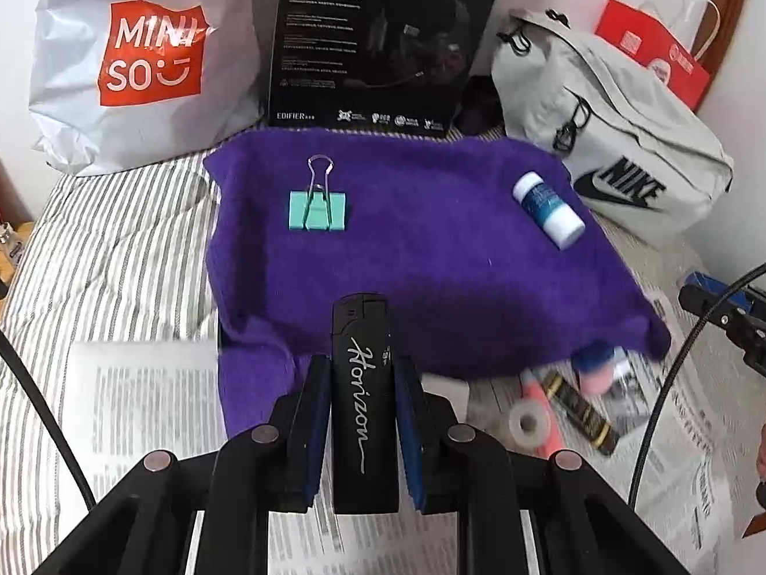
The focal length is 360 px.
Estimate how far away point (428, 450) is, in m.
0.07
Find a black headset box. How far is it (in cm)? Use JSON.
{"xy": [384, 8], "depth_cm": 26.1}
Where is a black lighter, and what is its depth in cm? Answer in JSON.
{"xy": [361, 355], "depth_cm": 11.8}
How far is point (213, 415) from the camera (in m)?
0.17
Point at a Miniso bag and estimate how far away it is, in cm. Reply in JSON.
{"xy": [146, 60], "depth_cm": 18.8}
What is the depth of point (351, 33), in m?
0.28
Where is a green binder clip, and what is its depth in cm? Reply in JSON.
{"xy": [316, 209], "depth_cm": 25.7}
